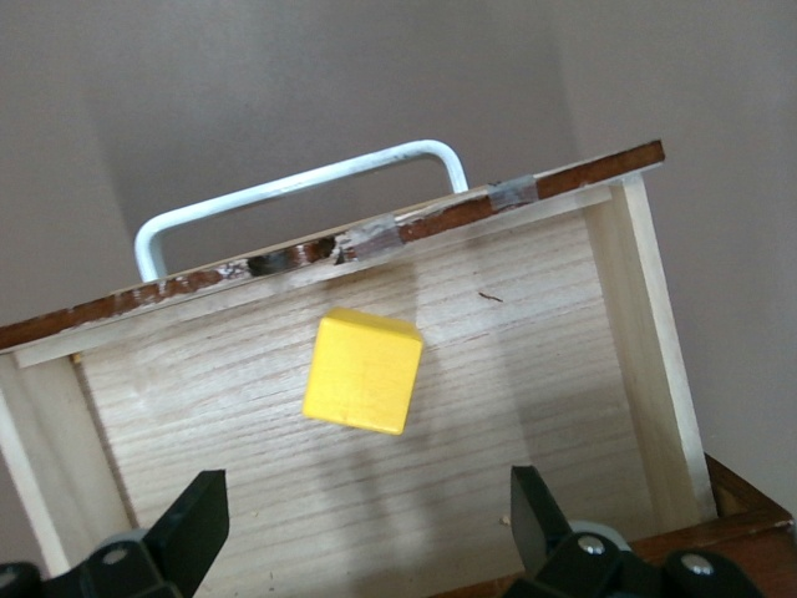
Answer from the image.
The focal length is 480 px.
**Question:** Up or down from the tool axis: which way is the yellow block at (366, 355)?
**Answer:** In gripper coordinates, pointing straight at the yellow block at (366, 355) requires the gripper to move up.

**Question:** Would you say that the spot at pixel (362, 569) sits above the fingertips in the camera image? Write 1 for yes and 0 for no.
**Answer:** 0.

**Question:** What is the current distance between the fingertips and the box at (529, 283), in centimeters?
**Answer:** It's 15.8 centimeters.

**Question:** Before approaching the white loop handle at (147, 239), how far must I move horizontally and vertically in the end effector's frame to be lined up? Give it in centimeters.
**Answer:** Move the gripper 11.2 centimeters to the left and 8.1 centimeters up.

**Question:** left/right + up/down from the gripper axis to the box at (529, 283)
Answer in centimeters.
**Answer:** Aligning the claw with the box at (529, 283) in the gripper's frame takes 8.6 centimeters to the right and 5.6 centimeters up.

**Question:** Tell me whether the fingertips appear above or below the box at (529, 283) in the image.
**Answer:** The fingertips appear below the box at (529, 283) in the image.

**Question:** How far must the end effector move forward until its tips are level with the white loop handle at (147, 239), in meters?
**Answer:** Still 0.079 meters.

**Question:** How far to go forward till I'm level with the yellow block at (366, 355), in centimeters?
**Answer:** Estimated 6.9 centimeters.

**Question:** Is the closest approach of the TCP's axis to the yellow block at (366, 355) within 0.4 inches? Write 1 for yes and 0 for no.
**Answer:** 0

